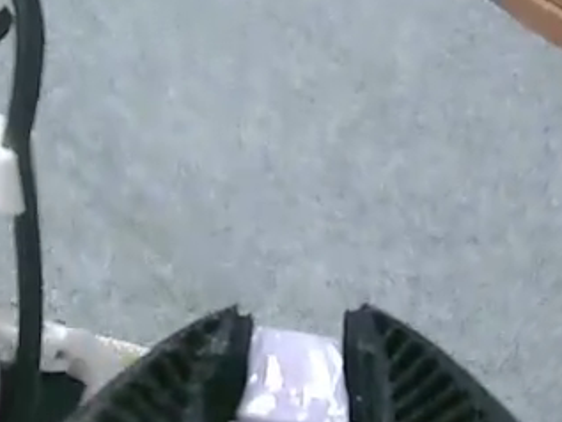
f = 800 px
As far as I can tell, the point at (341, 185) is 50.1 cm from the camera.
As far as I can tell, the point at (451, 100) is 54.0 cm from the camera.
As far as I can tell, the point at (398, 190) is 49.8 cm from the camera.
